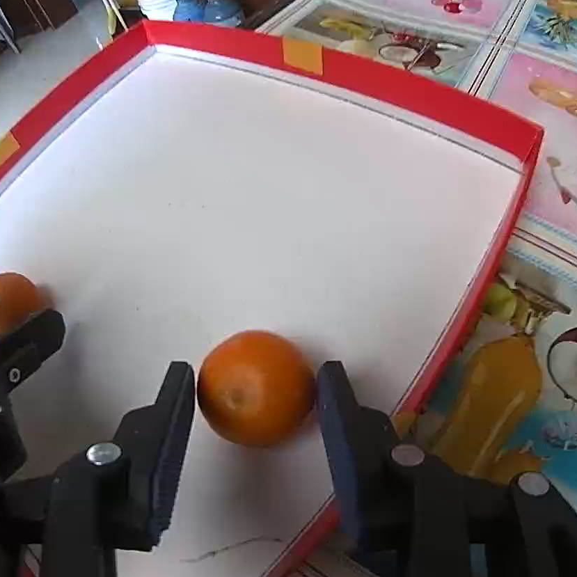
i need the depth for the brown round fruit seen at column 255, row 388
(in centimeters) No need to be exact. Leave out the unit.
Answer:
12
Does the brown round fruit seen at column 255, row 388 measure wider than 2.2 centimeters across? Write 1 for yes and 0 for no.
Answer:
1
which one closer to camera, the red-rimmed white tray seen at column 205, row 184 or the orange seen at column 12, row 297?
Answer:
orange
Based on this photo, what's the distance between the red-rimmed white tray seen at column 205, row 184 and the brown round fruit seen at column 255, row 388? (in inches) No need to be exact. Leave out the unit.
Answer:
4
